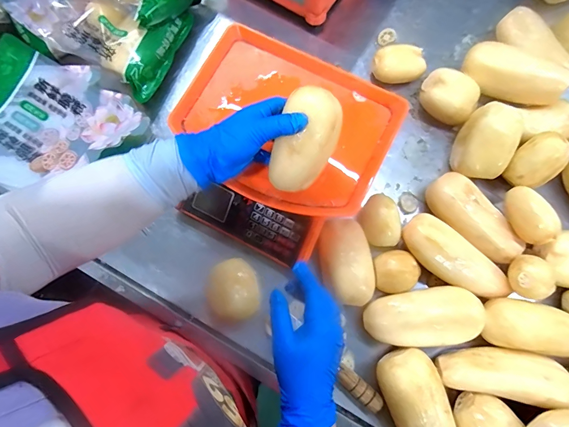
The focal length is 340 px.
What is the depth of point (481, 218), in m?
0.509
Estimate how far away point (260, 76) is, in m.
0.460
